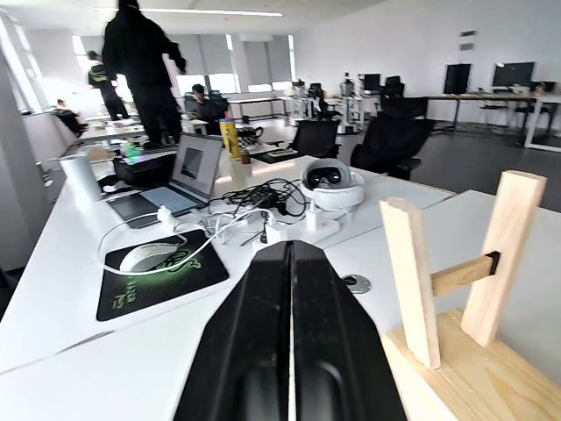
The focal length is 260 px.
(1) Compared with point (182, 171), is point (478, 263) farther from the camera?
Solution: no
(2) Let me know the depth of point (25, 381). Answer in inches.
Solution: Estimated at 14.4 inches.
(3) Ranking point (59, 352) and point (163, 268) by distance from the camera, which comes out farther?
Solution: That's point (163, 268).
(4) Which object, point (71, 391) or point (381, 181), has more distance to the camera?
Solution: Point (381, 181) is further.
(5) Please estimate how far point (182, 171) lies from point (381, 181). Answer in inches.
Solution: About 30.6 inches.
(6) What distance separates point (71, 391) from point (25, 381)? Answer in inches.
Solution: It comes to 3.2 inches.
